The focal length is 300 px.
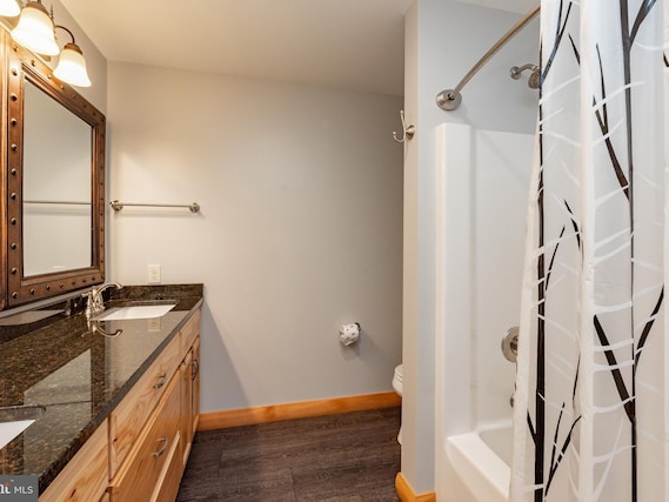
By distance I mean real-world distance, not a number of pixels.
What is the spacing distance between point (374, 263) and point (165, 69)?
1940mm

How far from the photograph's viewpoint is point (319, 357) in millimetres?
2234

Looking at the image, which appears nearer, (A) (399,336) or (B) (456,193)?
(B) (456,193)

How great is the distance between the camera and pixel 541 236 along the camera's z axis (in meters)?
0.70

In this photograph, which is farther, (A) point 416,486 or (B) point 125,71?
(B) point 125,71

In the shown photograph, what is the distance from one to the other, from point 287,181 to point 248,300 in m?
0.88

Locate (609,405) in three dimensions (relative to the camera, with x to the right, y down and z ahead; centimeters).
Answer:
(50, 28, 56)

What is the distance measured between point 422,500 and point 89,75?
2.81 m

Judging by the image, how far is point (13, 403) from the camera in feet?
2.32

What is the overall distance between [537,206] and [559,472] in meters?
0.58

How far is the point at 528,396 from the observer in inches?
28.4

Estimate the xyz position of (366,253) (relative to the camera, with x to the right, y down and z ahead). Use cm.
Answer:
(24, 2, 231)

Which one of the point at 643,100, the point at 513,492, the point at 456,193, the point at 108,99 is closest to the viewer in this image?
the point at 643,100

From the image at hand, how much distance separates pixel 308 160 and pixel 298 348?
1363mm

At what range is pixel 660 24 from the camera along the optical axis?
0.53 metres

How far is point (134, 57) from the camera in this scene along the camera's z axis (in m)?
1.88

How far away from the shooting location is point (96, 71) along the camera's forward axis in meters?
1.79

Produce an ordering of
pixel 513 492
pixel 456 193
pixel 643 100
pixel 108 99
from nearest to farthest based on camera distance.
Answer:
1. pixel 643 100
2. pixel 513 492
3. pixel 456 193
4. pixel 108 99

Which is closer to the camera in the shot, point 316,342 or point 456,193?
point 456,193

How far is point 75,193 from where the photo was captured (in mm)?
1619

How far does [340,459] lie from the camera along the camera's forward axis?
1.76 m

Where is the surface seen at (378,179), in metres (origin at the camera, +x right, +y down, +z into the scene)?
(0.33, -0.55, 2.33)

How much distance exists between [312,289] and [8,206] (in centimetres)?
159
